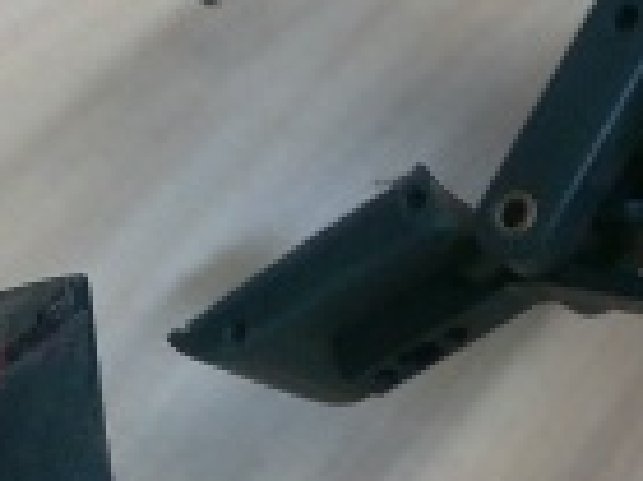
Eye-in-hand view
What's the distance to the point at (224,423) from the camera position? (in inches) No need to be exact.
7 inches
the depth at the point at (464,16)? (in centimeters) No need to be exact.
25 centimeters
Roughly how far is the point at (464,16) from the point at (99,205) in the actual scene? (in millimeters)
100 millimeters
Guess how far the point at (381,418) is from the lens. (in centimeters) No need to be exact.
19 centimeters
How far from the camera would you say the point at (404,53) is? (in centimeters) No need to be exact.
24 centimeters
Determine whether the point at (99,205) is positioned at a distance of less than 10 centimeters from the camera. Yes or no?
No
